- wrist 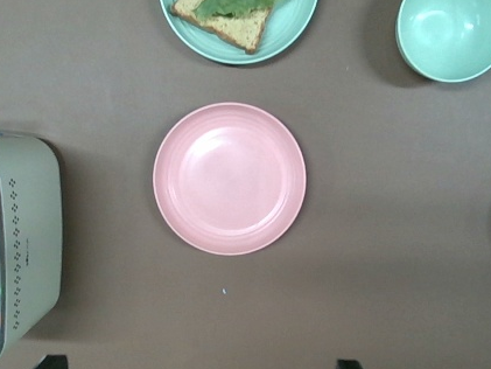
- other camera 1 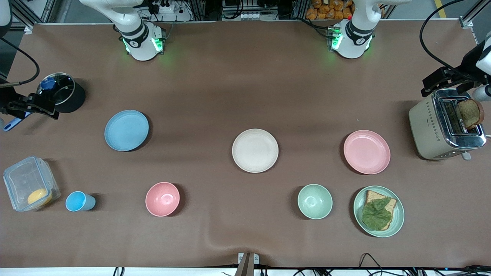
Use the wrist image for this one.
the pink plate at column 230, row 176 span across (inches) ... 7.9
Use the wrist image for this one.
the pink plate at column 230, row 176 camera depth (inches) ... 23.9
